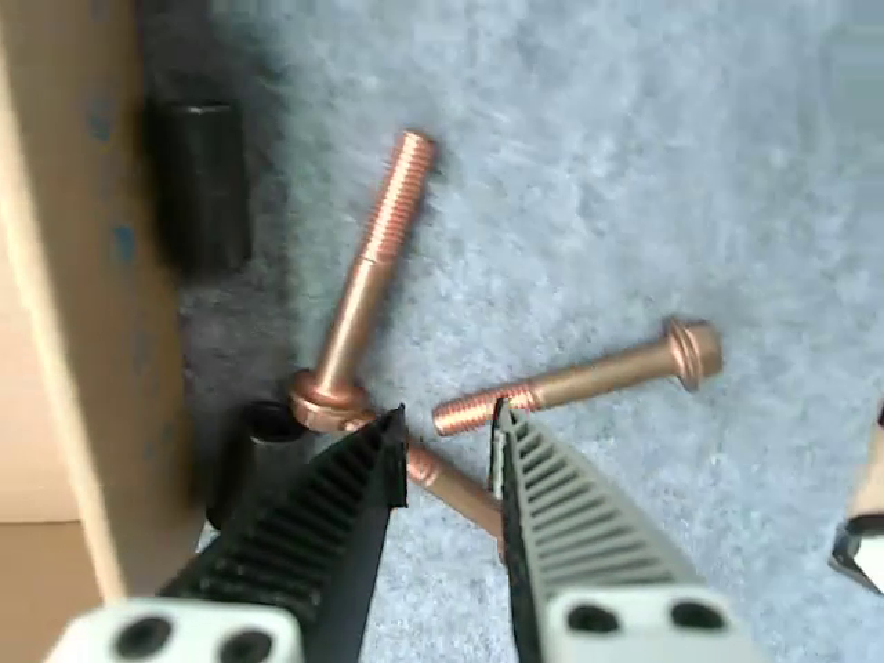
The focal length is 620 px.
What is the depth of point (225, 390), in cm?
16.3
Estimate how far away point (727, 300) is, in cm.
16.3
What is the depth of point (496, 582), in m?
0.20
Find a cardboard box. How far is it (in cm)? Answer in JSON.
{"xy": [100, 511], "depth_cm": 11.2}
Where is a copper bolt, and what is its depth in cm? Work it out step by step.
Position in the image: (685, 352)
Edge pixels: (478, 392), (720, 347)
Apparent span = sqrt((720 - 478)^2 + (392 - 347)^2) = 246 px
Real span: about 6.4 cm
Depth = focal length * real span / apparent span = 620 * 6.4 / 246 = 16.1 cm
